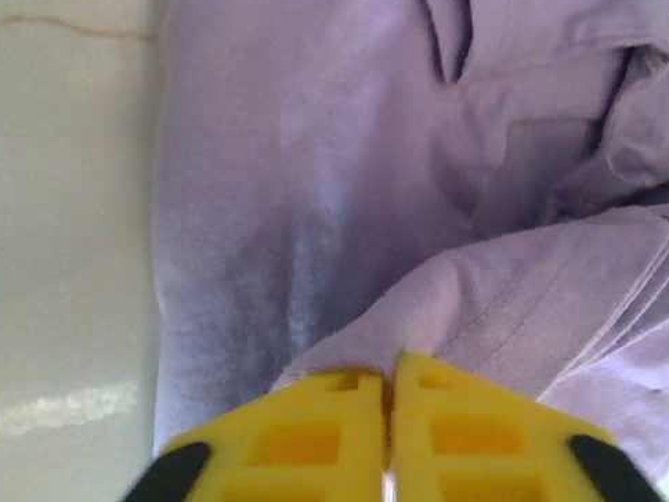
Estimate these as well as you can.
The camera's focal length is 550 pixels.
**How far to the side of the end effector does the lavender t-shirt at pixel 353,98 lie, in millimeters? Digits only. Use signs: + is right.**
-9

**32 mm forward along the gripper axis — would that still leave it short of the lavender t-shirt at pixel 353,98?**
Yep.

